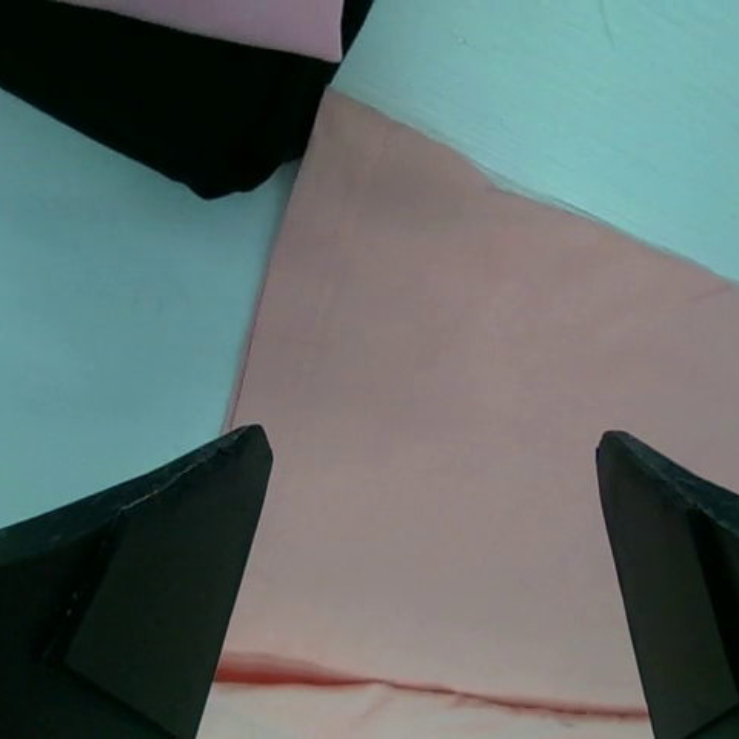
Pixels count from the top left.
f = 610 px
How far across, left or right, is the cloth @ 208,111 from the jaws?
6.5 cm to the left, approximately.
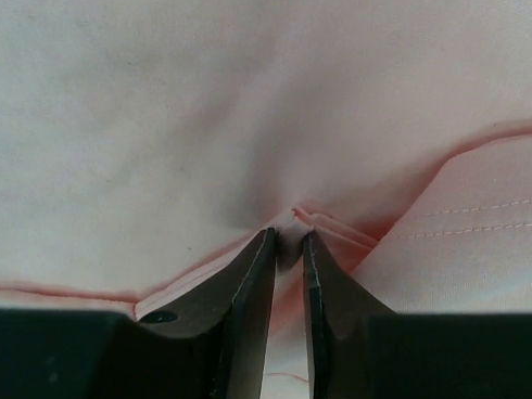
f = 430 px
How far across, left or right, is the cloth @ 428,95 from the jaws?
4.4 cm to the right, approximately.
